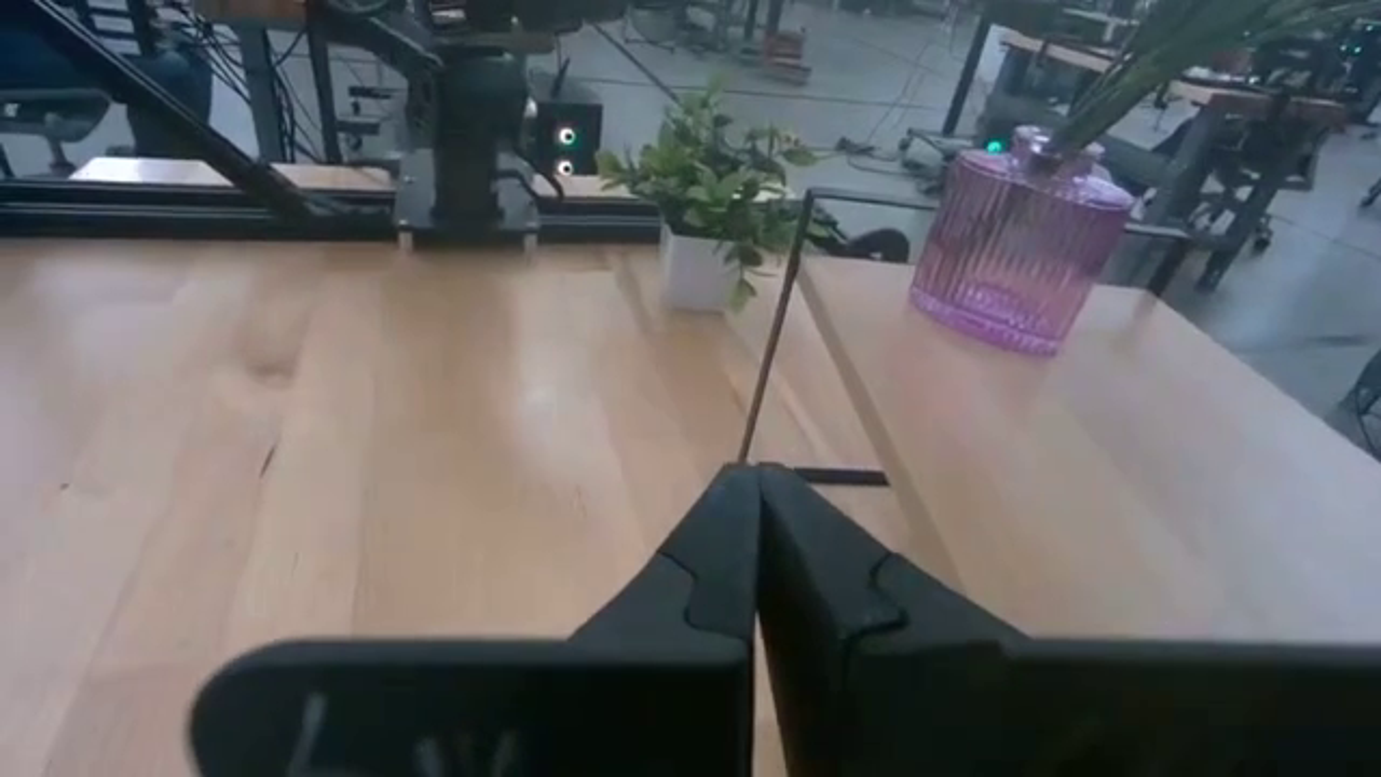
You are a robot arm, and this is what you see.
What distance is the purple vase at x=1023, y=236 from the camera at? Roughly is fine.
28 centimetres.
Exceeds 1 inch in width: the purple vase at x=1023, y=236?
Yes.
